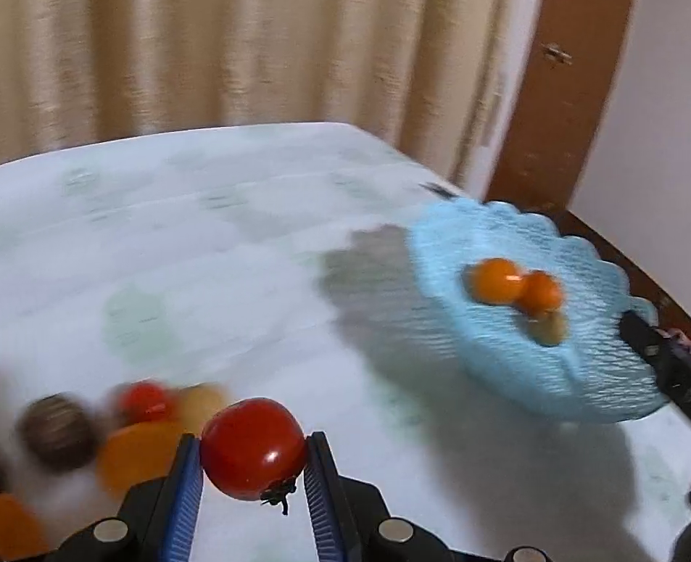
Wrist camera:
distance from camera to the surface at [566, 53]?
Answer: Estimated at 136.2 cm.
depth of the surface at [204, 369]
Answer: The surface at [204, 369] sits about 22.8 cm away.
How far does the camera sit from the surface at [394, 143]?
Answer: About 92.8 cm from the camera.
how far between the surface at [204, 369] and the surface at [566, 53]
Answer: Straight line: 172.3 cm.
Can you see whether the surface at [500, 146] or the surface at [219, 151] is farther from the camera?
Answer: That's the surface at [500, 146].
